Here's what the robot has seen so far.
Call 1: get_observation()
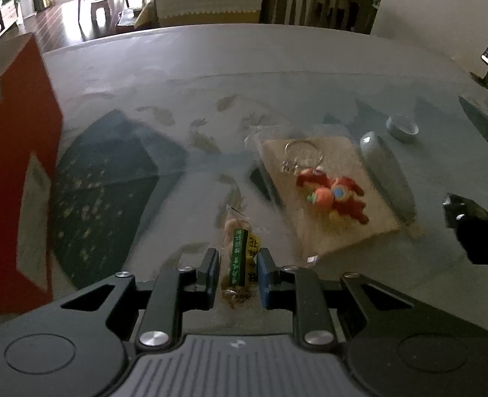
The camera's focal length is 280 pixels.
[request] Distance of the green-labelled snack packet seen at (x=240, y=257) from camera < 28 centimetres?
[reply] yes
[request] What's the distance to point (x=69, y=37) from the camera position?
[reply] around 205 centimetres
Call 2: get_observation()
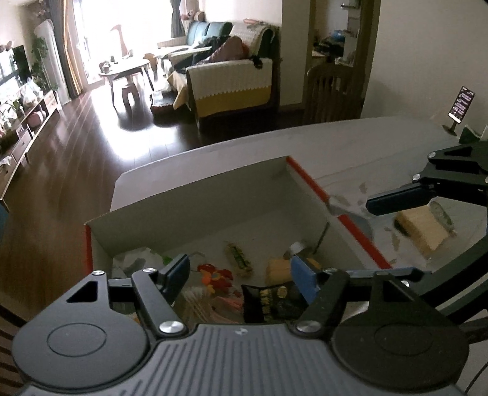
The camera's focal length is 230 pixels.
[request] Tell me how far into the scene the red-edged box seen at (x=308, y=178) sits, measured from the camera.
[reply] around 28 centimetres
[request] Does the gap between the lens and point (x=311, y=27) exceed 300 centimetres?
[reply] no
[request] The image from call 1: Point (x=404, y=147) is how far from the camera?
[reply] around 28 centimetres
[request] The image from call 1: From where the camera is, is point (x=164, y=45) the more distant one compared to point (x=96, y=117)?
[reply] yes
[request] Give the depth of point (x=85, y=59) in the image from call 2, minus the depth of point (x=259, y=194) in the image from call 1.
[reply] 277 centimetres
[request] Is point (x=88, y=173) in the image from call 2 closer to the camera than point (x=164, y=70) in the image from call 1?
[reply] no
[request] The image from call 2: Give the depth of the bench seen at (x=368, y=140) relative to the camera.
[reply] around 55 centimetres
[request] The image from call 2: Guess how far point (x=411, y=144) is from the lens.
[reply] around 56 centimetres
